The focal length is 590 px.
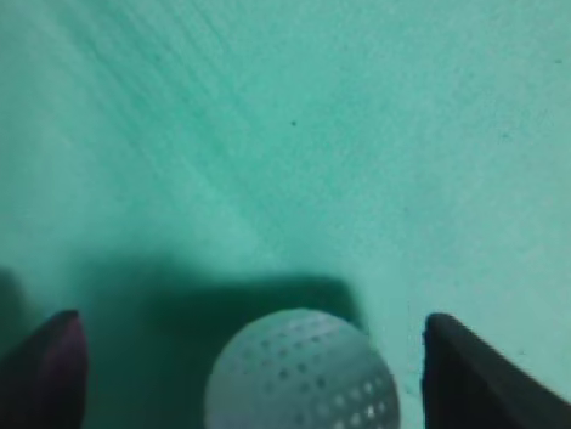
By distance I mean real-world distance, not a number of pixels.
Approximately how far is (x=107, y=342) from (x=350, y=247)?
0.231 ft

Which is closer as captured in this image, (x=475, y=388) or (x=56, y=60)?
(x=475, y=388)

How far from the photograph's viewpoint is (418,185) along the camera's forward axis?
0.525 ft

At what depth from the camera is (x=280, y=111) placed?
16.0 cm

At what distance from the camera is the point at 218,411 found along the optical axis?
13.2 centimetres

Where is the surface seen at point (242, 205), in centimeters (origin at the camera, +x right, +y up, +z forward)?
(-1.2, 0.2, 16.1)

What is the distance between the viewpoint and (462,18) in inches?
6.23

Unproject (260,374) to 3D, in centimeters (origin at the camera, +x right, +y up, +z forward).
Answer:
(-0.5, -3.4, 12.8)

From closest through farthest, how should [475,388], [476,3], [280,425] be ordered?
[475,388], [280,425], [476,3]

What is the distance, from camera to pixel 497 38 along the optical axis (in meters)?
0.158

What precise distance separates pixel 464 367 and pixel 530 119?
0.085 metres

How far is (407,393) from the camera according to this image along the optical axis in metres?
0.161

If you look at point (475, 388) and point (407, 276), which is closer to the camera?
point (475, 388)

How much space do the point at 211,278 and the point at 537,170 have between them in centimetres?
9.0

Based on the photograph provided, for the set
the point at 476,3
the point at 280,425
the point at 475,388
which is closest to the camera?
the point at 475,388

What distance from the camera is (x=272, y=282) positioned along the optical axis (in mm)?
161

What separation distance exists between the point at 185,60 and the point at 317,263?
0.066 m

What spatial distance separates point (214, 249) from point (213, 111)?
3.8 cm

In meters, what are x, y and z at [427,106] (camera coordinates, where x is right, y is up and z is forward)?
(0.037, 0.029, 0.159)

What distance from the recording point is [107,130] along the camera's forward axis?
0.528ft

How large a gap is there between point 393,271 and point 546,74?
0.065 meters

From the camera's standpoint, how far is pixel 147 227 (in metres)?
0.161

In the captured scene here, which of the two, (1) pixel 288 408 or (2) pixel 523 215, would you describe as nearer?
(1) pixel 288 408
